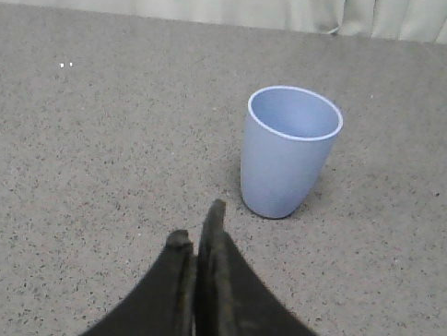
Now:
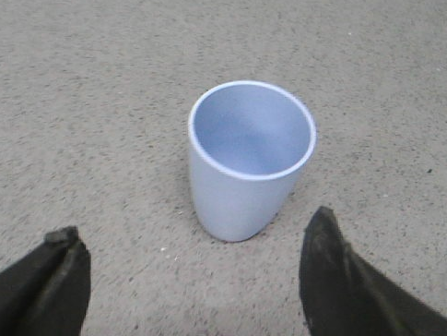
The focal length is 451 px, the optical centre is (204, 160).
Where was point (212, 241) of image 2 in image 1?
[252, 216]
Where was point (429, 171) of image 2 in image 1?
[437, 194]
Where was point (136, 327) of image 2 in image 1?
hidden
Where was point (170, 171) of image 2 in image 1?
[220, 166]
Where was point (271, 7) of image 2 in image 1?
[307, 72]
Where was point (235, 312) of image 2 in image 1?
[269, 266]
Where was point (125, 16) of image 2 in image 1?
[190, 65]
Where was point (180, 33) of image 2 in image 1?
[233, 80]
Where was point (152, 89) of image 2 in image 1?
[209, 113]
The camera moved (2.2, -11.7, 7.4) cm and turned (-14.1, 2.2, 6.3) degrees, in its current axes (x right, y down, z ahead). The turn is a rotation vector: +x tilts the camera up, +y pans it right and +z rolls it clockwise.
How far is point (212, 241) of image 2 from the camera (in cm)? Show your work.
Same point in image 1: (252, 216)
Lens distortion: small
Without the rotation = (252, 216) rotated by (14.1, -2.2, -6.3) degrees = (234, 100)
Shift in y = 100 - 241 = -141 px
Pixels from centre = 100 - 160 = -60 px
Depth = (focal length * move down - pixels from centre * move ahead) / shift = (451 * (-11.7) - (-60) * 7.4) / (-141) = (-5276.7 - (-444)) / (-141) = -4832.7 / (-141) = 34.3 cm
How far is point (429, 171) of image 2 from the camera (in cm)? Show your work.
Same point in image 1: (437, 194)
Lens distortion: small
Without the rotation = (437, 194) rotated by (14.1, -2.2, -6.3) degrees = (416, 58)
Shift in y = 58 - 171 = -113 px
Pixels from centre = 58 - 160 = -102 px
Depth = (focal length * move down - pixels from centre * move ahead) / shift = (451 * (-11.7) - (-102) * 7.4) / (-113) = (-5276.7 - (-754.8)) / (-113) = -4521.9 / (-113) = 40.0 cm
